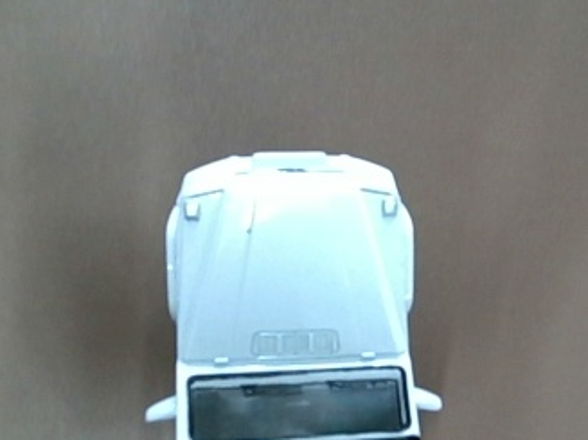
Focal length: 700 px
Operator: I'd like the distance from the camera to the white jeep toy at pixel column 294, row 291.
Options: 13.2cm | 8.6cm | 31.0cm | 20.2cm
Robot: 13.2cm
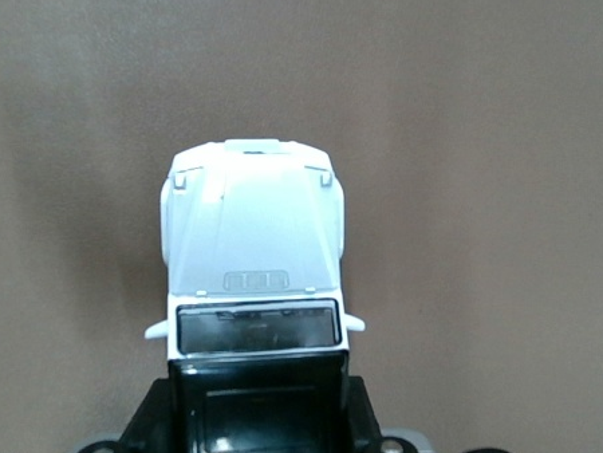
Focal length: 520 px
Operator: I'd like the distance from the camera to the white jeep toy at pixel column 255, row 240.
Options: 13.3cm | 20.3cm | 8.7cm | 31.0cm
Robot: 13.3cm
